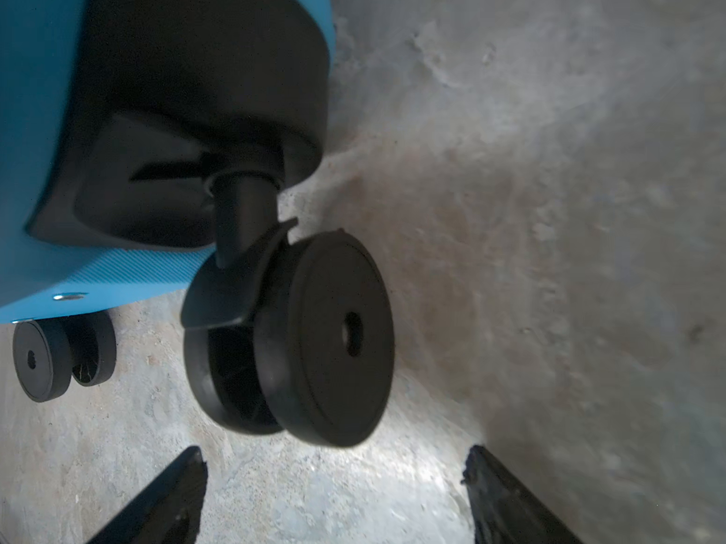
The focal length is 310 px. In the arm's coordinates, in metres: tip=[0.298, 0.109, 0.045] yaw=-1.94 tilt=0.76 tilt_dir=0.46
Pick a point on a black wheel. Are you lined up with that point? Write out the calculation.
Black wheel: pixel (42, 357)
Going straight down, the gripper lands at: (374, 424)
Offset right in the image ≈ -0.251 m
Offset up in the image ≈ 0.003 m
Image right, in the arm's axes = (cos(yaw), sin(yaw)) = (cos(-1.94), sin(-1.94)) = (-0.361, -0.933)
Image up, in the arm's axes = (-sin(yaw), cos(yaw)) = (0.933, -0.361)
Move = offset right × image right + offset up × image up = -0.251 × (-0.361, -0.933) + 0.003 × (0.933, -0.361) = (0.093, 0.233) m
Goal = tip + move = (0.298, 0.109) + (0.093, 0.233) = (0.391, 0.342) m
Distance to move = √(0.093² + 0.233²) = 0.251 m
Lined up (within 0.02 m)? 0.251 ≥ 0.02, so no
